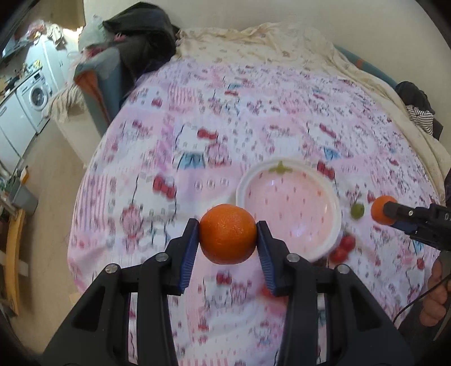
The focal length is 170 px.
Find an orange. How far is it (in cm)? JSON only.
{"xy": [227, 233], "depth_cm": 10.1}
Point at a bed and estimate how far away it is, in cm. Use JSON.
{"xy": [254, 118], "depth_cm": 42.3}
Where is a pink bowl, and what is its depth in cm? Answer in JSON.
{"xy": [290, 210], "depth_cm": 29.5}
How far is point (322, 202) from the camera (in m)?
0.299
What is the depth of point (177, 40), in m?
0.905
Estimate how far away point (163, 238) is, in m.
0.236
